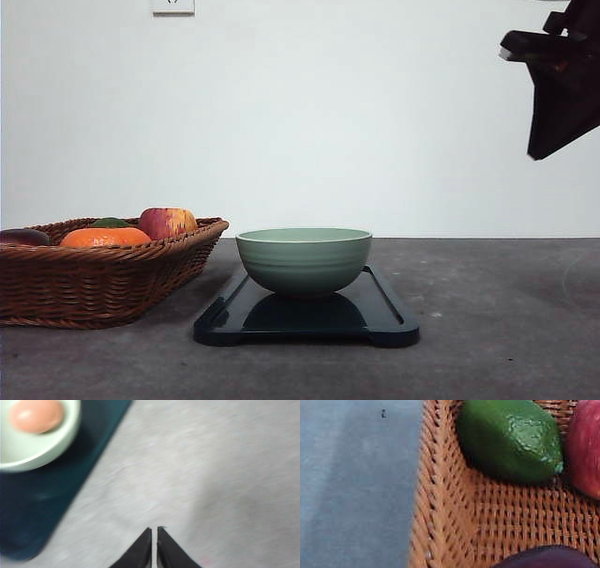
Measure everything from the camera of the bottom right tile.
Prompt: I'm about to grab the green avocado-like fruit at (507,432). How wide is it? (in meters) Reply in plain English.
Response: The true width of the green avocado-like fruit at (507,432) is 0.081 m.

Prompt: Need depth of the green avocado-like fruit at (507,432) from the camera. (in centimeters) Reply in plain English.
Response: The green avocado-like fruit at (507,432) appears at a camera distance of 34.8 cm.

